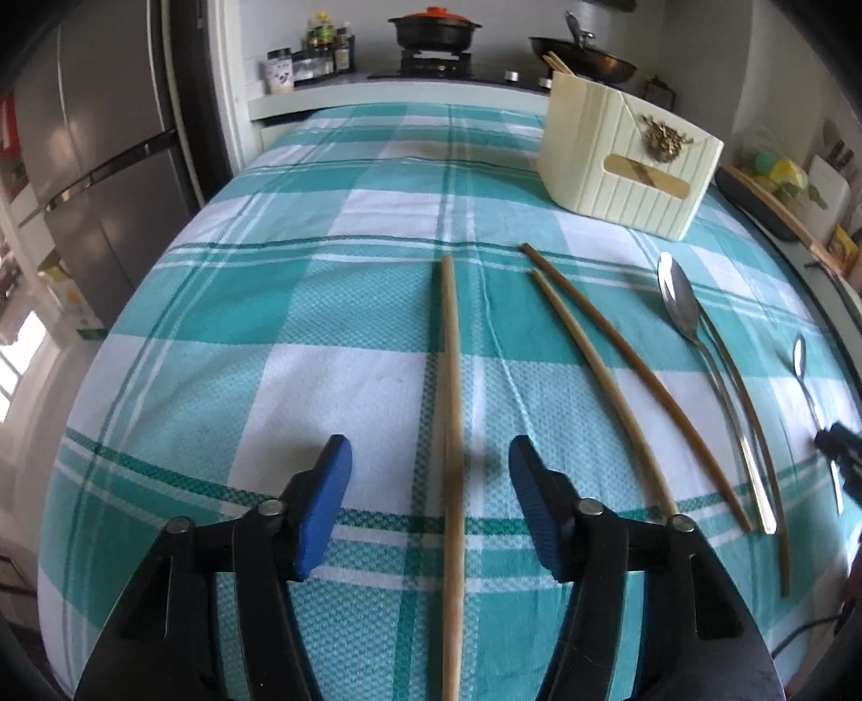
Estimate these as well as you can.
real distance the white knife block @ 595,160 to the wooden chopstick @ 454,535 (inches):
11.2
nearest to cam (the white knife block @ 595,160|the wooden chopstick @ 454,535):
wooden chopstick
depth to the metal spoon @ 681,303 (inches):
7.0
